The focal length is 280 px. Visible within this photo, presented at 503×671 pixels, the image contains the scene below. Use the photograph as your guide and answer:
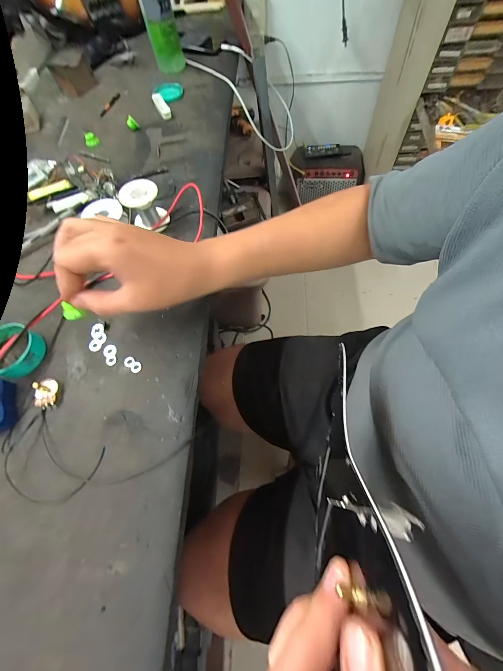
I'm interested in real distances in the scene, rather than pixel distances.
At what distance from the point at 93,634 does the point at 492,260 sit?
0.439 meters

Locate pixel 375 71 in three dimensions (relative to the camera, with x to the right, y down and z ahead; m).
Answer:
(0.480, -1.028, 0.999)

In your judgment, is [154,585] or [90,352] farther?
[90,352]

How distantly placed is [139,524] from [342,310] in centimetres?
117.0

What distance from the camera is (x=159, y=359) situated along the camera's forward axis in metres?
0.350

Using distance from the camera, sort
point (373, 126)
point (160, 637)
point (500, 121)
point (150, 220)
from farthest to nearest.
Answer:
point (373, 126)
point (150, 220)
point (160, 637)
point (500, 121)

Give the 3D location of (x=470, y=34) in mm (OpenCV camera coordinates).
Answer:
(596, -823, 683)

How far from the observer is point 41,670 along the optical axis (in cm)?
25.1

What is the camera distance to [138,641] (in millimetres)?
253

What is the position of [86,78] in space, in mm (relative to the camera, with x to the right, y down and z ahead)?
(-364, -572, 604)

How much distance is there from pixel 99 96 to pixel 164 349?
2.133 feet

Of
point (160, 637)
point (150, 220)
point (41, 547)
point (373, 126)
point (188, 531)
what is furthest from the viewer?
point (373, 126)

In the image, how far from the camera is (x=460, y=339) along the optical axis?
23.2 centimetres

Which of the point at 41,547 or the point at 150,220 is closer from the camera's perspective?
the point at 41,547

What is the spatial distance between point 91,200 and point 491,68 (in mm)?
1142

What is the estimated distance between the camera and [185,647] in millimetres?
529

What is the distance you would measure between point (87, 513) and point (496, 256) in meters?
0.420

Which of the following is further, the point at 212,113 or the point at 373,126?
the point at 373,126

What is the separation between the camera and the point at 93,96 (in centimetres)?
61.3

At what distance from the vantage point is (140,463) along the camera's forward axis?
30.4 cm

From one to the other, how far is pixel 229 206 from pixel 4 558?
2.885ft

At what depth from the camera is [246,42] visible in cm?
67.6

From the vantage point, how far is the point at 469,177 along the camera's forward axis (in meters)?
0.217
